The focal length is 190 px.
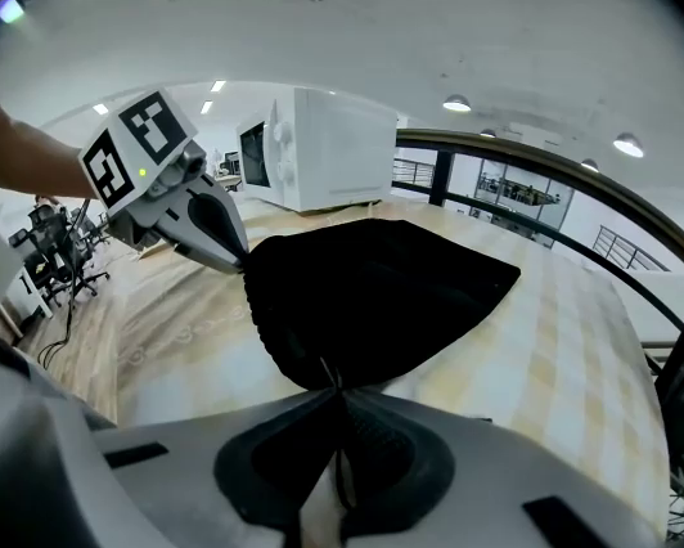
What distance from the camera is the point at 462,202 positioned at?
2.114 ft

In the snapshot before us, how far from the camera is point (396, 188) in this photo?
33.03 inches

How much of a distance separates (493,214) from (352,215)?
531 millimetres

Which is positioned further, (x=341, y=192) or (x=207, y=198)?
(x=341, y=192)

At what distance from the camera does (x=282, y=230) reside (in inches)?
13.37

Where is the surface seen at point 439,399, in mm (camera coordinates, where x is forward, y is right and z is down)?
(102, 63, 80)

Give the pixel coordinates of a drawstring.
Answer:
(342, 470)

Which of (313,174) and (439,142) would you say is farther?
(439,142)

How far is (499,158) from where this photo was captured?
485mm

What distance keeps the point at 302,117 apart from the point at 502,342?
436 mm

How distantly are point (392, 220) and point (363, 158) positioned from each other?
0.178 metres

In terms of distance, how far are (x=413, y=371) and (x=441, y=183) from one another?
0.768 metres

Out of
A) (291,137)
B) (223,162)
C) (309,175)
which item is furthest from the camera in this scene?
(223,162)

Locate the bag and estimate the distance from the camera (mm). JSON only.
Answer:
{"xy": [370, 290], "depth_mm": 182}

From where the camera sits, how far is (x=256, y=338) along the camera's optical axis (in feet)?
0.464

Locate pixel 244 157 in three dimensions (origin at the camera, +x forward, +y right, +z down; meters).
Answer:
(0.552, -0.312, -0.381)

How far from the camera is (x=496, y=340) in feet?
0.465

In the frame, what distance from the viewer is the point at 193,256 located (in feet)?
0.558

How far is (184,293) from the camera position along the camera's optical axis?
18.5 centimetres
